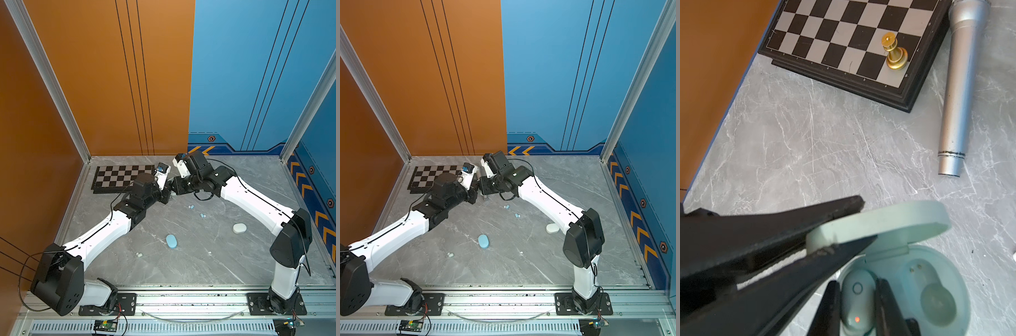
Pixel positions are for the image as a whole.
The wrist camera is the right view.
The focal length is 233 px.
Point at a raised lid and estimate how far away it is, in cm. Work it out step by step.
Location: (879, 223)
Edges: (806, 245), (948, 215)
Size in pixels = √((948 − 806)² + (245 − 215)²) = 145 px
Real size ≈ 5.3 cm
Distance = focal length × real size ÷ size in pixels = 233 × 5.3 ÷ 145 = 8.5 cm
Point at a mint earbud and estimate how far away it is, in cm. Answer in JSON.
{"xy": [857, 308], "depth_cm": 9.3}
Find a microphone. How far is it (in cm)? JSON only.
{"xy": [961, 76], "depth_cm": 28.1}
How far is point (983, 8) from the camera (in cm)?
28.2
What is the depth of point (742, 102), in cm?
49.3
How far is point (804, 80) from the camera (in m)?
0.432
